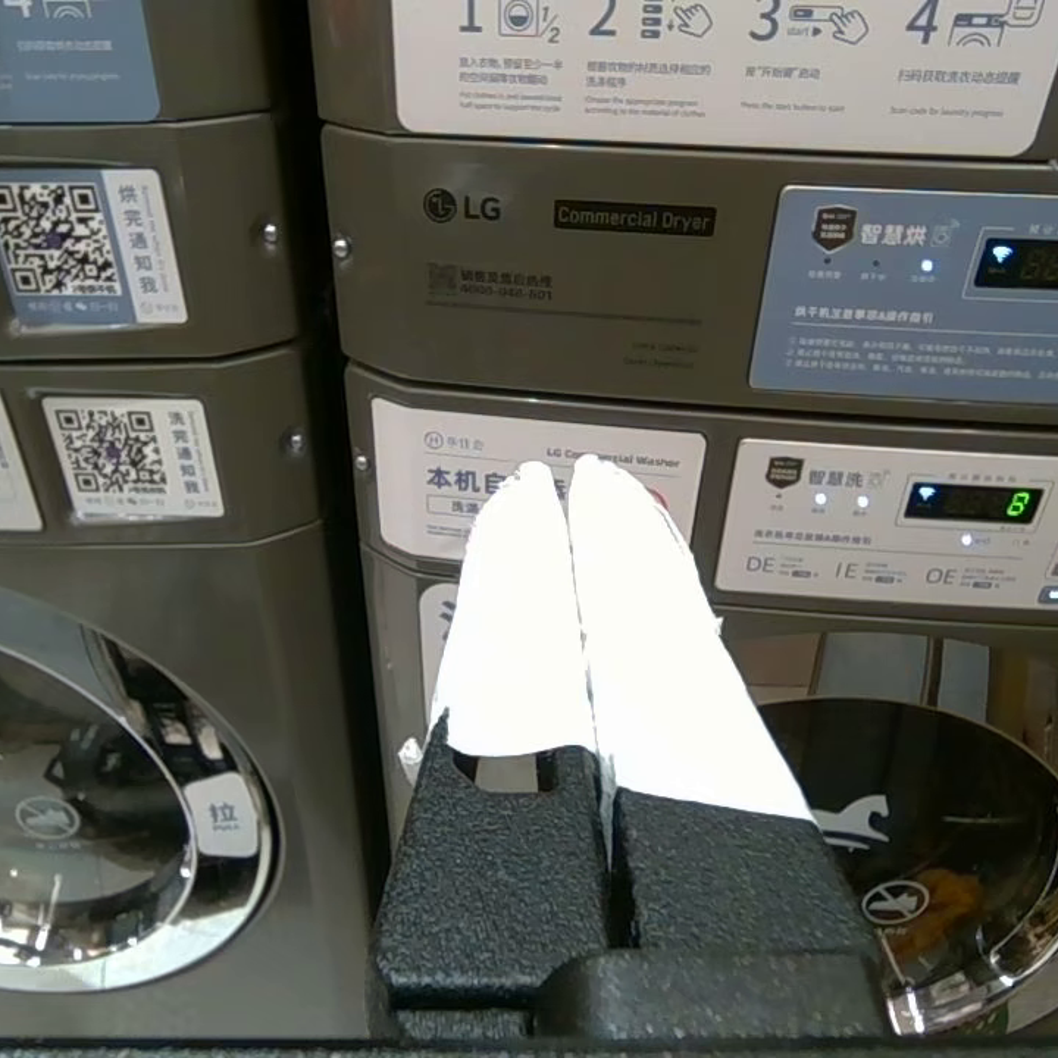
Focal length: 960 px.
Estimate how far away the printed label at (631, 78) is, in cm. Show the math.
True size ≈ 28.6 cm
Edge pixels: (396, 78), (1052, 78)
Size in the image = 1052 − 396 = 656 px
Distance = focal length × true size ÷ size in the image = 960 × 28.6 ÷ 656 = 41.9 cm
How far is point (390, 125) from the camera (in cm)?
46.0
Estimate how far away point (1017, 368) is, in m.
0.48
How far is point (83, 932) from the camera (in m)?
0.92
